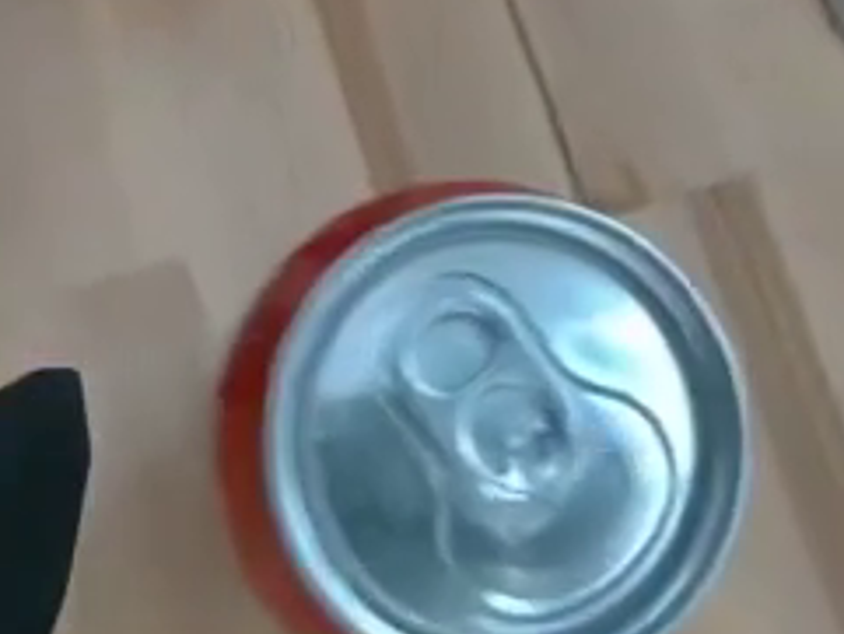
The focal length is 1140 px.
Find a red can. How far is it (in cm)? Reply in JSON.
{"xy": [492, 446], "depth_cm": 12.2}
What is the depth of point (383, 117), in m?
0.26
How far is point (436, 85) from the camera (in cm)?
26.0
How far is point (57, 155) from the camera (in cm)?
24.4
